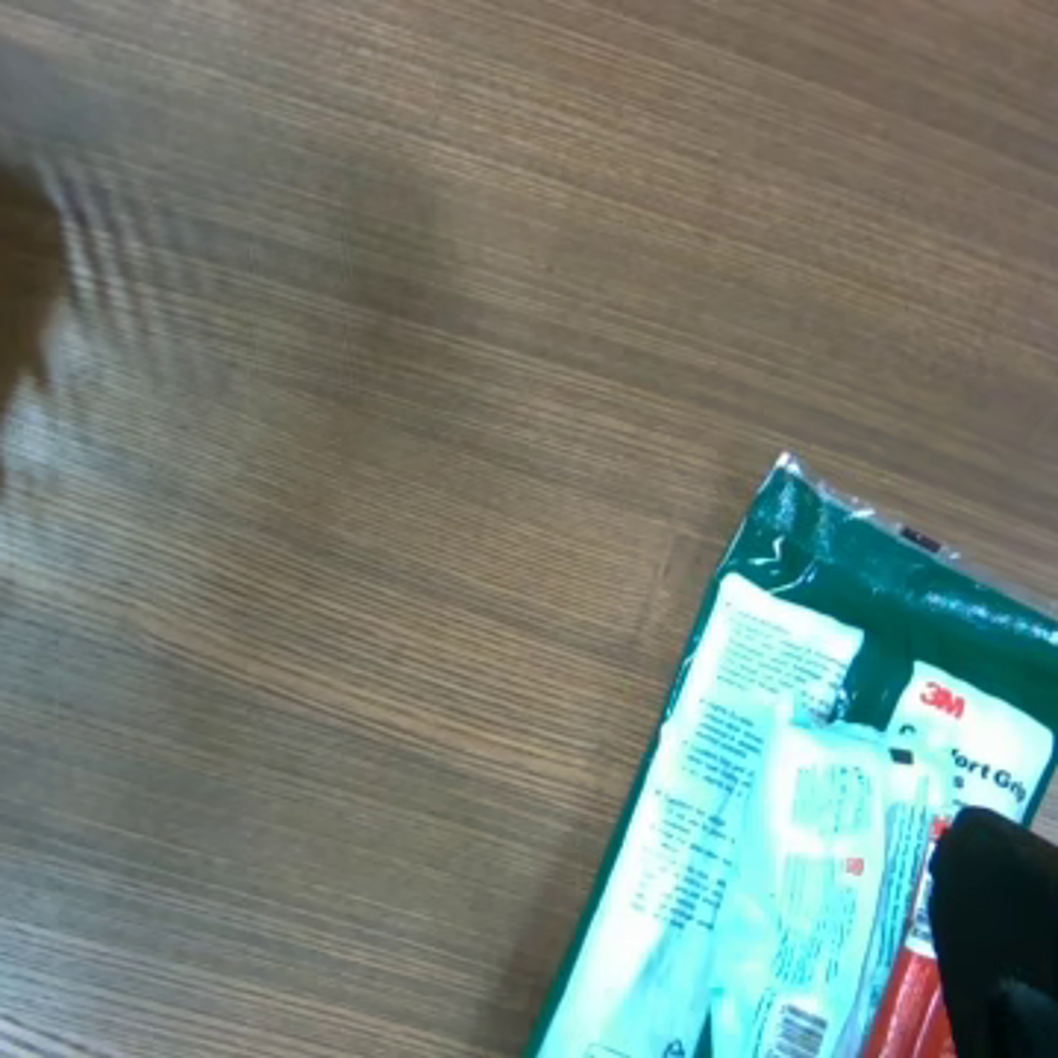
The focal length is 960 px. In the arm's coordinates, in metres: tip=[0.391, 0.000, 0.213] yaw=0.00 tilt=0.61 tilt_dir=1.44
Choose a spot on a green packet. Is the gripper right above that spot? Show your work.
Green packet: pixel (856, 633)
Going straight down, the gripper lands at: (370, 731)
Offset right in the picture ≈ 0.163 m
Offset up in the picture ≈ 0.034 m
Picture right, in the arm's axes = (cos(yaw), sin(yaw)) = (cos(0.00), sin(0.00)) = (1.000, 0.000)
Picture up, in the arm's axes = (-sin(yaw), cos(yaw)) = (0.000, 1.000)
Move = offset right × picture right + offset up × picture up = 0.163 × (1.000, 0.000) + 0.034 × (0.000, 1.000) = (0.163, 0.034) m
Target = tip + move = (0.391, 0.000) + (0.163, 0.034) = (0.554, 0.034) m
Distance to move = √(0.163² + 0.034²) = 0.167 m
Lined up (within 0.02 m)? 0.167 ≥ 0.02, so no
